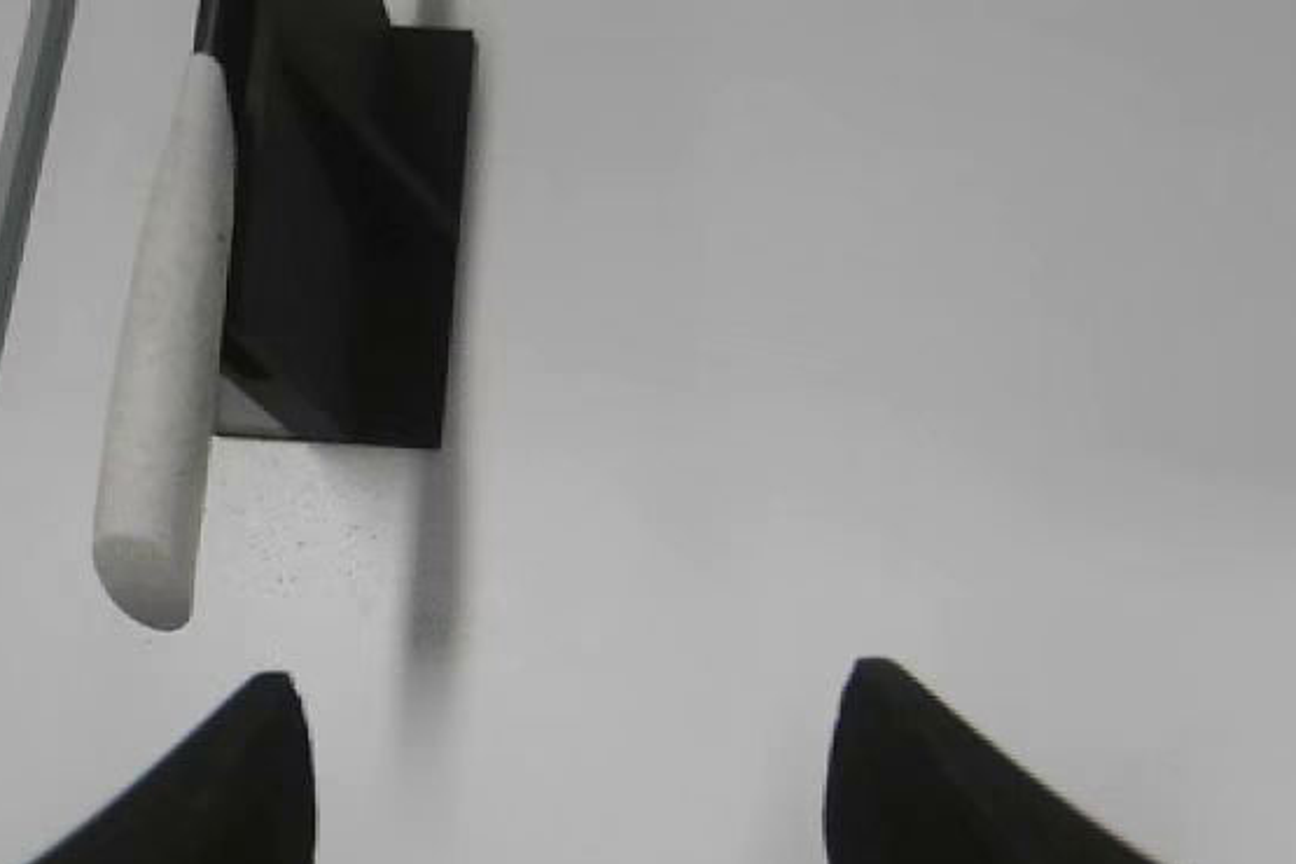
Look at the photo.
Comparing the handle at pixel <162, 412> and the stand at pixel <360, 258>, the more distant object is the stand.
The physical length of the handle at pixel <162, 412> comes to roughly 0.131 m.
